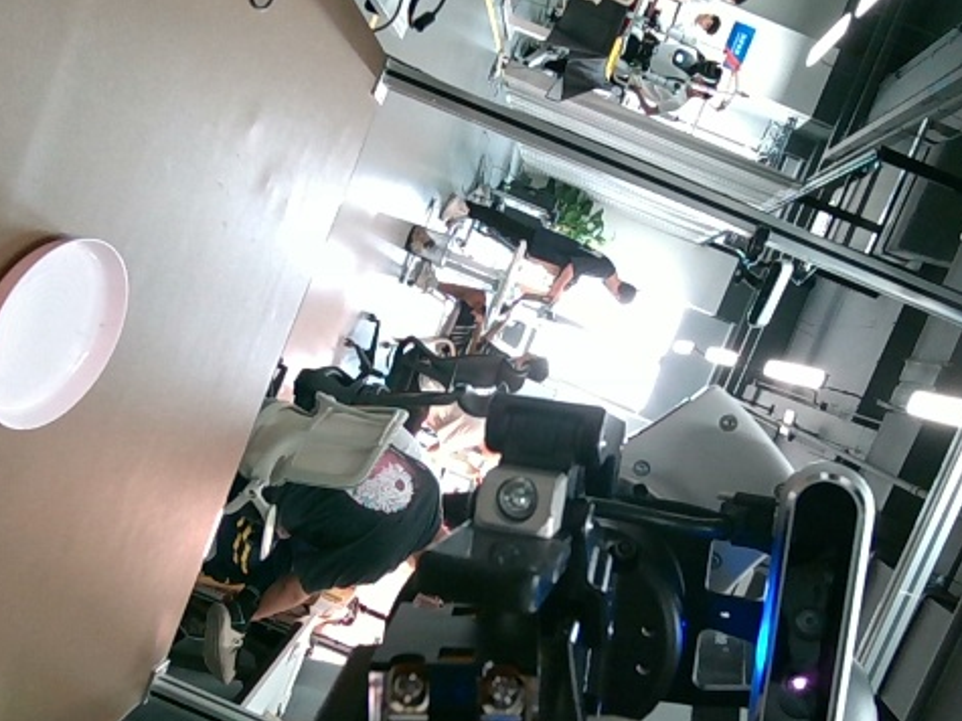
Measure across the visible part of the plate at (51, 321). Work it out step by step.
True size: about 18.6 cm
Edge pixels: (1, 424), (93, 239)
Size in pixels = sqrt((93 - 1)^2 + (424 - 239)^2) = 207 px
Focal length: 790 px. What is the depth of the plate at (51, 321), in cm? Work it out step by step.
Distance = focal length * true size / size in pixels = 790 * 18.6 / 207 = 71.0 cm
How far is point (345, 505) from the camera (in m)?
2.544
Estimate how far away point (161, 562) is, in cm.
125.8
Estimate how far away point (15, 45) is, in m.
0.560
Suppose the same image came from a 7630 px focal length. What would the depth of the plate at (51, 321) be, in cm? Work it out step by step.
Distance = focal length * true size / size in pixels = 7630 * 18.6 / 207 = 685.6 cm
